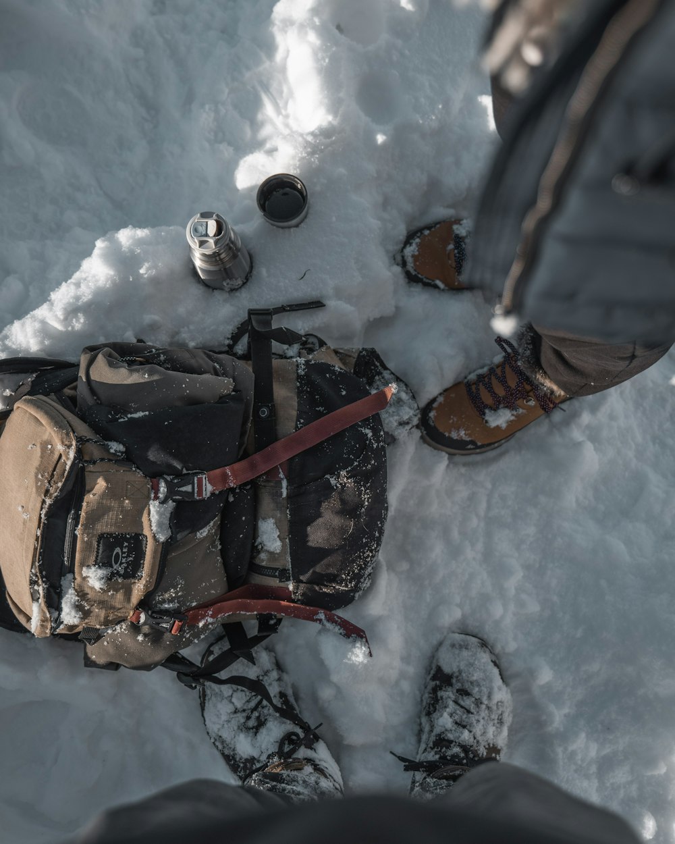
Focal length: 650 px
lens-to-snow covered boot at pixel 459,716 distance - 859 millimeters.
gripper opening for the black fabric panel at pixel 335,493 - 111 millimeters.
estimated width of the snow covered boot at pixel 459,716 - 117 millimeters.
